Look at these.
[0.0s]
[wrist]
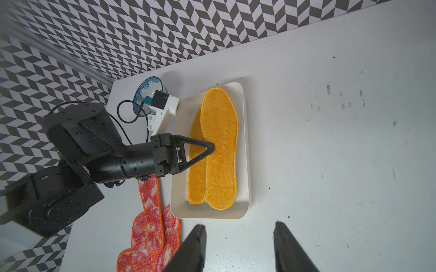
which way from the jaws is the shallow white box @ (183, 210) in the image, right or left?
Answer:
left
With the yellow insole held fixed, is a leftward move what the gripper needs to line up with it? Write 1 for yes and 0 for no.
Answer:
1
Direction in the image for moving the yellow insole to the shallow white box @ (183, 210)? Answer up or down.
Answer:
down
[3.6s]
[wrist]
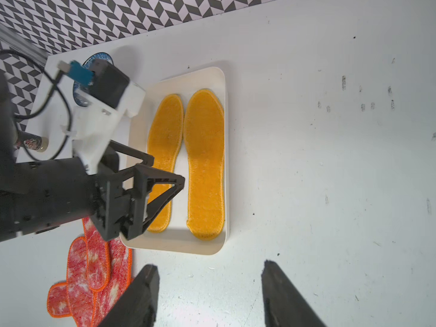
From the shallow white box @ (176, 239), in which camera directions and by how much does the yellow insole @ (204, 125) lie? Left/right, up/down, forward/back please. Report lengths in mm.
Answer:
right by 46 millimeters, up by 171 millimeters and forward by 20 millimeters
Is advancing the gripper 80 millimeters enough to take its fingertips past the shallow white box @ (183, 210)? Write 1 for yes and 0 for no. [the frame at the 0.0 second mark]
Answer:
0
